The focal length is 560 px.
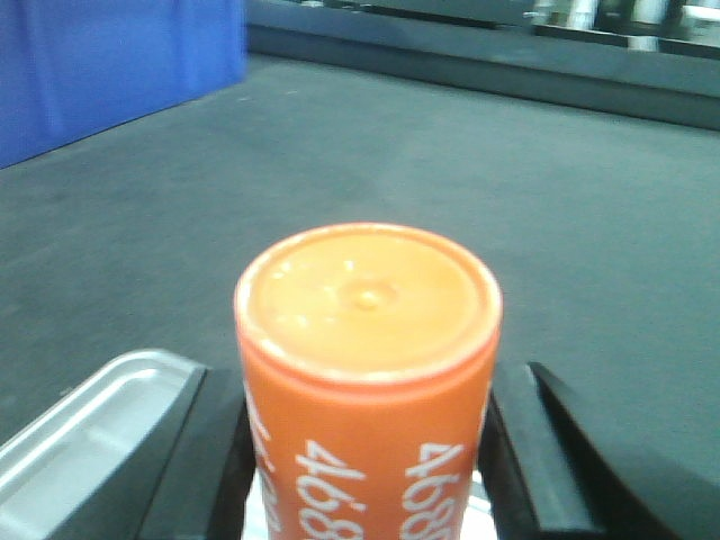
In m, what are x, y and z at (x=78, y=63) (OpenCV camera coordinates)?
(-0.250, -0.168, 0.502)

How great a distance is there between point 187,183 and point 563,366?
323 millimetres

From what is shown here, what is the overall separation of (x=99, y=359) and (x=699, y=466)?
11.19 inches

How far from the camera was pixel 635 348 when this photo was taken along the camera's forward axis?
1.056ft

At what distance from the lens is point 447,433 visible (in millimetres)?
74

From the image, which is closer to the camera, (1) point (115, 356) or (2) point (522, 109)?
(1) point (115, 356)

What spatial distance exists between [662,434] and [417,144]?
1.295 ft

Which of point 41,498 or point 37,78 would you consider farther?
point 37,78

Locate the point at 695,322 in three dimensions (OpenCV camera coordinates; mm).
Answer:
(207, 43, 348)

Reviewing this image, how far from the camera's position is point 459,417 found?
2.92 inches

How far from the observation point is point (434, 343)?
73mm

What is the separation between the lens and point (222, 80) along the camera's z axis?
27.91 inches

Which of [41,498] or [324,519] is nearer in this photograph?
[324,519]

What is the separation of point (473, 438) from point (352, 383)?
0.024 m

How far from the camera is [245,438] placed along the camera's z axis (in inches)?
3.39

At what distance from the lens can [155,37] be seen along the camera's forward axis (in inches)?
22.94

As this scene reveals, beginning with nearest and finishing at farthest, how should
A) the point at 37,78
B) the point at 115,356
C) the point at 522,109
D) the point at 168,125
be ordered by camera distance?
the point at 115,356 < the point at 37,78 < the point at 168,125 < the point at 522,109

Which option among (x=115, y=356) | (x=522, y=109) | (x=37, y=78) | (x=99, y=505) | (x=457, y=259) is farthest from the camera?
(x=522, y=109)

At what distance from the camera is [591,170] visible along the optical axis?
0.563 meters

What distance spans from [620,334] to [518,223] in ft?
0.460

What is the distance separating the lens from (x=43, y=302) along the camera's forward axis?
31.5 centimetres

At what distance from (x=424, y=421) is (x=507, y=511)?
0.065ft

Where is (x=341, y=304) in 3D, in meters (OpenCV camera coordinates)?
(-0.003, 0.008, 0.081)
